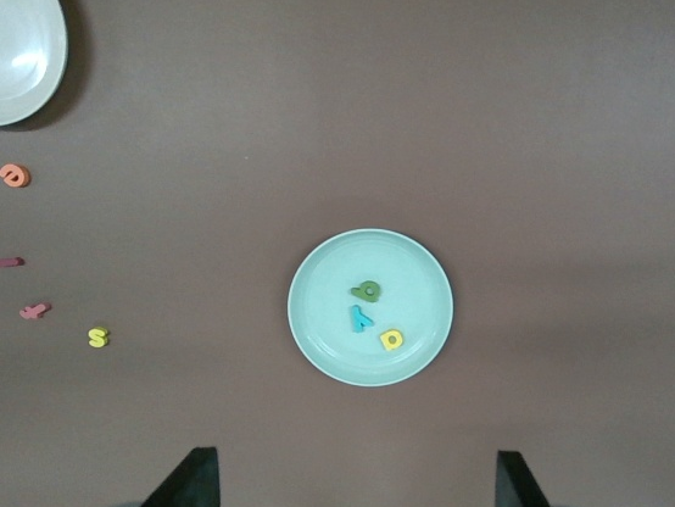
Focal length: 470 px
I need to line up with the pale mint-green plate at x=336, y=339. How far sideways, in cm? Left by 6 centimeters
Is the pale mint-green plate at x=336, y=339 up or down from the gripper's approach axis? Down
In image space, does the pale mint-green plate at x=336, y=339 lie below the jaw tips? No
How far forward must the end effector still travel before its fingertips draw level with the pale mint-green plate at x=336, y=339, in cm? 43 centimeters
